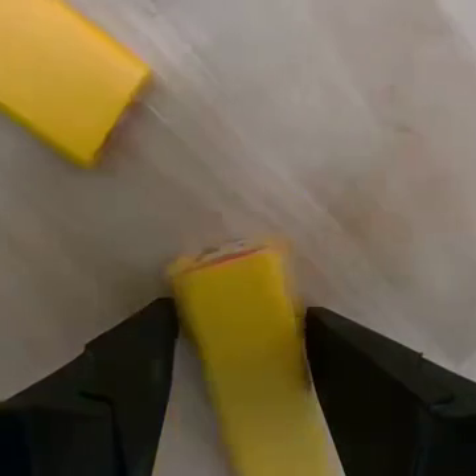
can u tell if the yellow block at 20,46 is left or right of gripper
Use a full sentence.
Relative to the gripper, the yellow block at 20,46 is on the left.
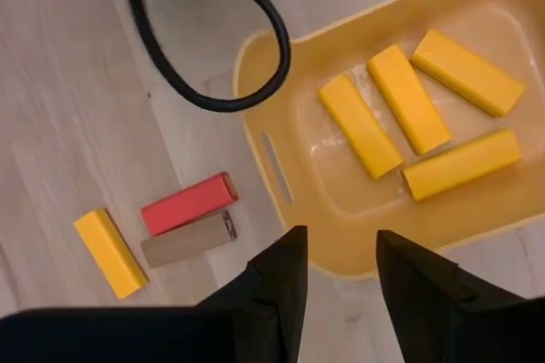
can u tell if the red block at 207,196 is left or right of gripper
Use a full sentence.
Relative to the gripper, the red block at 207,196 is on the left.
